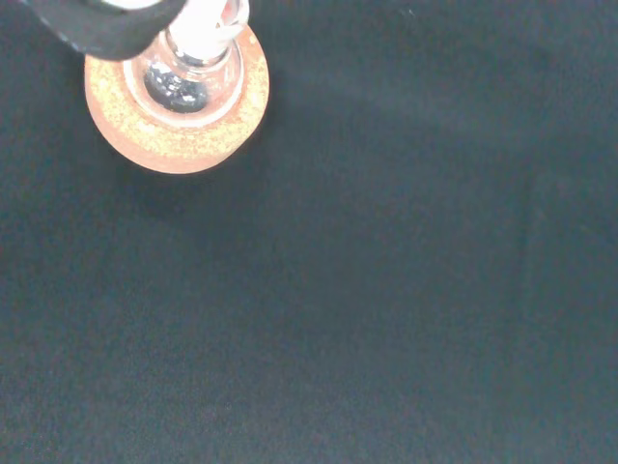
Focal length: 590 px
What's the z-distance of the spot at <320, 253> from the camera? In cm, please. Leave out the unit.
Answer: 30.5
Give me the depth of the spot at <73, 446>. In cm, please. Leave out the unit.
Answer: 25.5
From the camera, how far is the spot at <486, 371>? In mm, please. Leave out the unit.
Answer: 333
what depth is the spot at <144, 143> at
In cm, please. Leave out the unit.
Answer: 25.2
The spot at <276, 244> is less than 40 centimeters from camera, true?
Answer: Yes
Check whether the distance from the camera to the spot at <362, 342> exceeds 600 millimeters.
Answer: No
